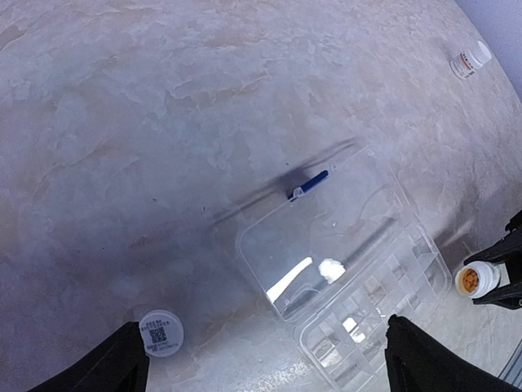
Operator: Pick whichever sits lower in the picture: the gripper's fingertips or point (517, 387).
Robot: In the picture, point (517, 387) appears lower than the gripper's fingertips.
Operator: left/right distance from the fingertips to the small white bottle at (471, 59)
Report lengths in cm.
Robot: Something like 27.7 centimetres right.
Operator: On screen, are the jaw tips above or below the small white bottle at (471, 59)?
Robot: The jaw tips appear below the small white bottle at (471, 59) in the camera image.
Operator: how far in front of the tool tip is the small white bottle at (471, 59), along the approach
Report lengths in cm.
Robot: About 26.6 centimetres.
